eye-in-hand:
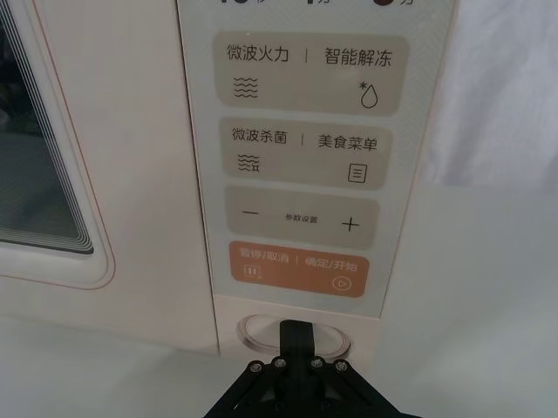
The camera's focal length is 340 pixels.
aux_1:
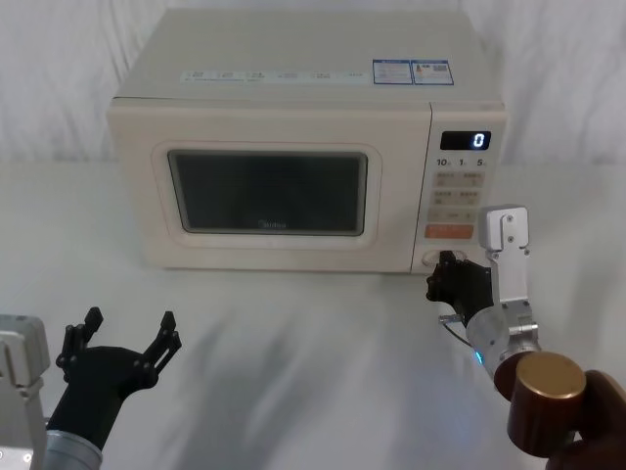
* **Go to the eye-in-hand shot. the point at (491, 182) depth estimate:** 480 millimetres
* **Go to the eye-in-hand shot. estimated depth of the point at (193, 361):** 208 millimetres
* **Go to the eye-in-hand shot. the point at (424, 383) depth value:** 199 millimetres
